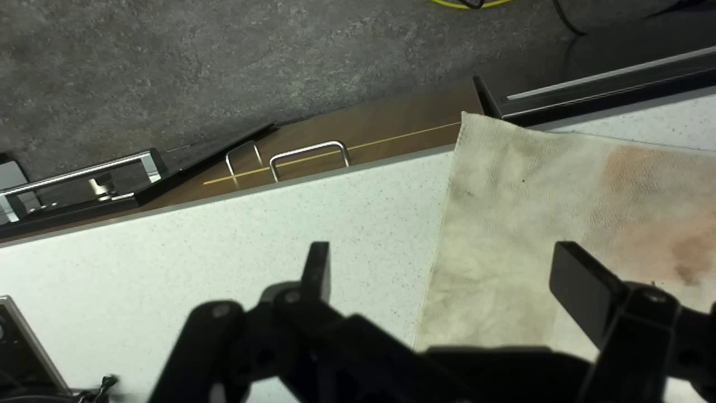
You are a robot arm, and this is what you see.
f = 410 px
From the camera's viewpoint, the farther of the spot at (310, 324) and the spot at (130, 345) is the spot at (130, 345).
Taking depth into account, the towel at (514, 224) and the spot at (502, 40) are 0.838 meters apart.
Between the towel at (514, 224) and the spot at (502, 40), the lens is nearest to the towel at (514, 224).
